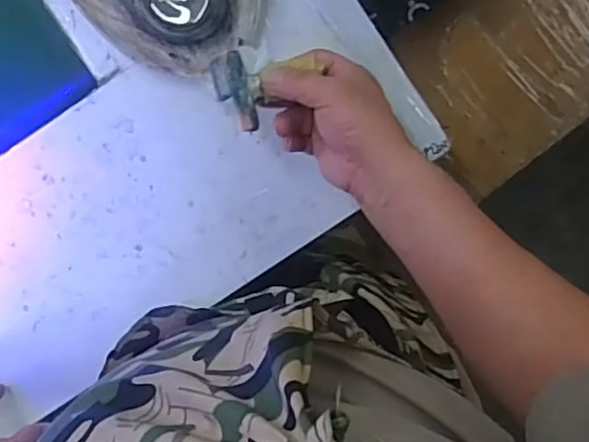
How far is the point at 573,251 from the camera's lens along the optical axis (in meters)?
1.444

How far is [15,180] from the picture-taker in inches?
23.79

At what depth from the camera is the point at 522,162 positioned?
789 mm

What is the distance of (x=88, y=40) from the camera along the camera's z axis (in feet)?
1.912

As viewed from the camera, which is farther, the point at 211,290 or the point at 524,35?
the point at 524,35

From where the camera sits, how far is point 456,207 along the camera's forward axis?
0.429m

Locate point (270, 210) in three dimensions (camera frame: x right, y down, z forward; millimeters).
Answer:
(-25, -12, 603)

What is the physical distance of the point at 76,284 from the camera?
621 mm

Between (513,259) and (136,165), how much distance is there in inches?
14.31

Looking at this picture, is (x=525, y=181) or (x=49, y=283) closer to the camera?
(x=49, y=283)

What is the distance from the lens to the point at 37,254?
616 mm

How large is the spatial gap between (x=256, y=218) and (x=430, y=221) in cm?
22.1

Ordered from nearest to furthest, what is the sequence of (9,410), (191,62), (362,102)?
(362,102) → (191,62) → (9,410)

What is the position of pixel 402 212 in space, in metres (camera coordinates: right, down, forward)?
(0.076, -0.008, 0.440)

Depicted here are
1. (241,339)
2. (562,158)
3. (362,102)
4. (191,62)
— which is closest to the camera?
(241,339)

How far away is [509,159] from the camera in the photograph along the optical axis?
2.580ft

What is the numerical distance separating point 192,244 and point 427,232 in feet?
0.876

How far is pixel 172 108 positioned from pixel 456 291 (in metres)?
0.325

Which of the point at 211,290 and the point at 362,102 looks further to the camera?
the point at 211,290

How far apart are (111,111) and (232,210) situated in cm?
15.6

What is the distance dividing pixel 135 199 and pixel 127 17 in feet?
0.584

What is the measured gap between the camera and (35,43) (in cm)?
66.2

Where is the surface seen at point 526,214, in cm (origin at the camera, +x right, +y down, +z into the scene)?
(53.0, -2.1, 144.2)
